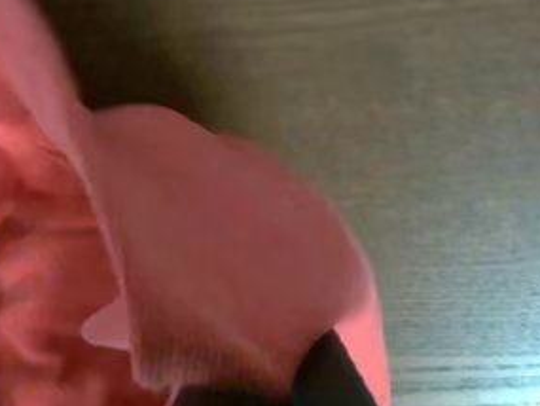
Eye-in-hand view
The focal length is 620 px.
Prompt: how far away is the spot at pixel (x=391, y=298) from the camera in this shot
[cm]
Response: 27.8

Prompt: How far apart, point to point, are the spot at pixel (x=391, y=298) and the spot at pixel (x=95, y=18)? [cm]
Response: 18.1

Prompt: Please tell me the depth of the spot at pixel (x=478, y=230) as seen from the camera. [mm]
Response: 269

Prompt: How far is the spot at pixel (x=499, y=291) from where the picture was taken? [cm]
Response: 27.3

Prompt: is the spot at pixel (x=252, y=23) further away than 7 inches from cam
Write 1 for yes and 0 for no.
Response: 1

